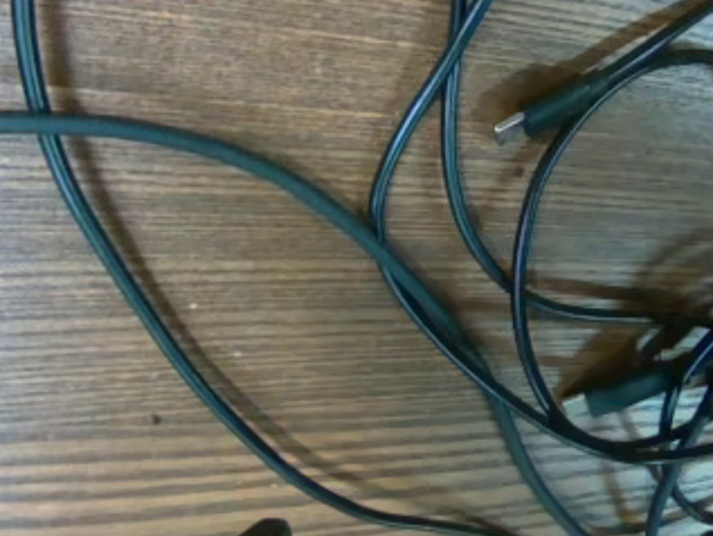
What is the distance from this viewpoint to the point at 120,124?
14.7 cm

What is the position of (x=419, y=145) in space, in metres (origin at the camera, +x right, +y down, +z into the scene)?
(0.014, -0.027, 0.162)

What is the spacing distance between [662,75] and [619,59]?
1.4 cm

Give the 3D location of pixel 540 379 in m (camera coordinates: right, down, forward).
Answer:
(0.049, 0.029, 0.187)

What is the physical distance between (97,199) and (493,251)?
0.280 feet

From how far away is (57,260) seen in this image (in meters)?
0.158

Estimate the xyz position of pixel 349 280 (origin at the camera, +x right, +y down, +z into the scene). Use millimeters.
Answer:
(-1, 3, 171)

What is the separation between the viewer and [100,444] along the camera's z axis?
0.175m

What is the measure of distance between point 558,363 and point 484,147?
0.065 meters

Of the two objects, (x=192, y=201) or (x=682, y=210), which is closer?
(x=192, y=201)

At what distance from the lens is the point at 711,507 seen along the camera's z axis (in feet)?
0.755

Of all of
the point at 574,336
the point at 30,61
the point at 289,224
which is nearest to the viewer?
the point at 30,61

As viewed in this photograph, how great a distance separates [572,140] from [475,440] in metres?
0.085

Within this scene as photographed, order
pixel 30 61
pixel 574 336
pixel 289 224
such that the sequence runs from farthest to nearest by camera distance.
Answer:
1. pixel 574 336
2. pixel 289 224
3. pixel 30 61

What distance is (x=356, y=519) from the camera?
0.651 ft

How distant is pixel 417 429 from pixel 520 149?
0.252ft

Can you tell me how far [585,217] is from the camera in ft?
0.580

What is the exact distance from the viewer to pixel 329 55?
152 mm

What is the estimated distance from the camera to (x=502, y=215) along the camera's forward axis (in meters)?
0.172

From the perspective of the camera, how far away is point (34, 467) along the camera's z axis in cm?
17.4

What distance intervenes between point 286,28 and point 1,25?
4.8 cm

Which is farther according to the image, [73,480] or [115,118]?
[73,480]

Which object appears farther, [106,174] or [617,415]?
[617,415]
